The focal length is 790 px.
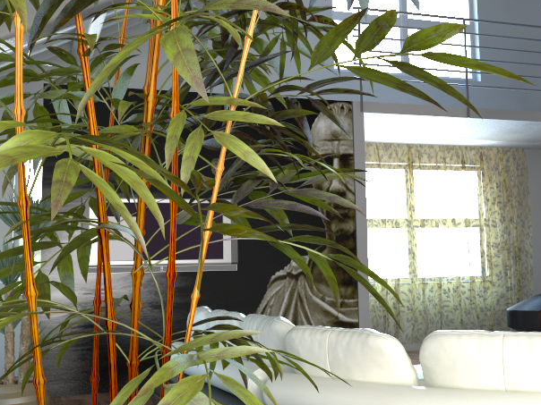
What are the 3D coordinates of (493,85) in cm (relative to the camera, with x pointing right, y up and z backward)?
(289, 153, -1013)

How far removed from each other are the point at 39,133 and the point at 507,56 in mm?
9959

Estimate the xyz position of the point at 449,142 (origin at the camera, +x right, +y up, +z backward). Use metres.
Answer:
(2.18, 0.73, -9.57)

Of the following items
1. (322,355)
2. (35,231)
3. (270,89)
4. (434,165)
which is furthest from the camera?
(434,165)

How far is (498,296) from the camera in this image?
51.0 feet

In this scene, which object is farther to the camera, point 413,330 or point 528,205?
point 528,205

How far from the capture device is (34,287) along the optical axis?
1.24 meters

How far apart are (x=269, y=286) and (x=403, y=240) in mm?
7868

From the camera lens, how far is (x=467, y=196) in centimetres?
2059

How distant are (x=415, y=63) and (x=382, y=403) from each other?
27.5 feet

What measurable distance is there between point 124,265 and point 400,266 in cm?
834

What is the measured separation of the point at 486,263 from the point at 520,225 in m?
4.44

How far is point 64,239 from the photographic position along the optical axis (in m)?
6.77

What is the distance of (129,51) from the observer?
3.09ft

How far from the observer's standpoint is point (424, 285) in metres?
14.1

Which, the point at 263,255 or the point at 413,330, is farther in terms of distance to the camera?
the point at 413,330

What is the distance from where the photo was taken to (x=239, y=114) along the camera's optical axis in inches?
47.0

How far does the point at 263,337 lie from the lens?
8.91 ft

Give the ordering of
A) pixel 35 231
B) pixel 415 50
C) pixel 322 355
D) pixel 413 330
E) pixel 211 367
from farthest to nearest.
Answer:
1. pixel 413 330
2. pixel 322 355
3. pixel 211 367
4. pixel 35 231
5. pixel 415 50

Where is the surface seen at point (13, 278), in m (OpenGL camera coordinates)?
(-1.70, -0.50, -5.41)

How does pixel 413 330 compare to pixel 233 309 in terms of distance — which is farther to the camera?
pixel 413 330

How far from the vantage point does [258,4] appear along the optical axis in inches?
35.0

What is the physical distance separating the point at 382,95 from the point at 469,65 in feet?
28.7
